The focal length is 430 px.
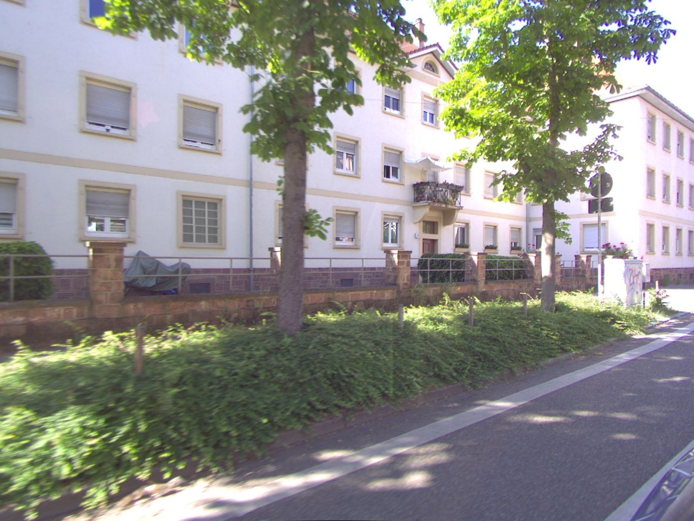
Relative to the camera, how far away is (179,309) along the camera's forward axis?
802 centimetres

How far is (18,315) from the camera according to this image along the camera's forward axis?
650cm

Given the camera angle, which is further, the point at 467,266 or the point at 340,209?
the point at 340,209

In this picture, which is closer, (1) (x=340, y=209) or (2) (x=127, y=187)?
(2) (x=127, y=187)

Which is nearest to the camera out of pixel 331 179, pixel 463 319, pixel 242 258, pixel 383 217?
pixel 463 319

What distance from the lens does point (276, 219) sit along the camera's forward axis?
16.1 meters

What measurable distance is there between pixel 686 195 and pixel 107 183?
32.8m

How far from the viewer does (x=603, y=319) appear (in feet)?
29.5

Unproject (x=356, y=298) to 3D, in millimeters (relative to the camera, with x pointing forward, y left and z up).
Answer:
(10723, -240, -914)

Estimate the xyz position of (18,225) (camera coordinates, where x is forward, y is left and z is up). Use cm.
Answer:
(1124, 868, 89)

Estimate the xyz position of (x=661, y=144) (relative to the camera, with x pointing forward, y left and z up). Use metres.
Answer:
(24.88, -17.97, 6.37)

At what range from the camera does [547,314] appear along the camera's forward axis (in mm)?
7834

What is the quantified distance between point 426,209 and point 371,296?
10.3 m

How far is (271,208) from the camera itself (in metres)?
15.9

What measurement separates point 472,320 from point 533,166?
4.09 metres

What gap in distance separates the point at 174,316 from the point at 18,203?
6898 millimetres

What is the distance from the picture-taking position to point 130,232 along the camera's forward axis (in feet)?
42.5

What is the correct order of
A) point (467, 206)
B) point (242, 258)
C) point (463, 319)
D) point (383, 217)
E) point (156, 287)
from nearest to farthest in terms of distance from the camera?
point (463, 319), point (156, 287), point (242, 258), point (383, 217), point (467, 206)

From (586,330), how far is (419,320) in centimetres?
356

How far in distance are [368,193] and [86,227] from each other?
429 inches

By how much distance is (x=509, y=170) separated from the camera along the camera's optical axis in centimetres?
851

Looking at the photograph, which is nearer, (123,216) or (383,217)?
(123,216)

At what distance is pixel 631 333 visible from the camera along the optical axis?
8759 mm
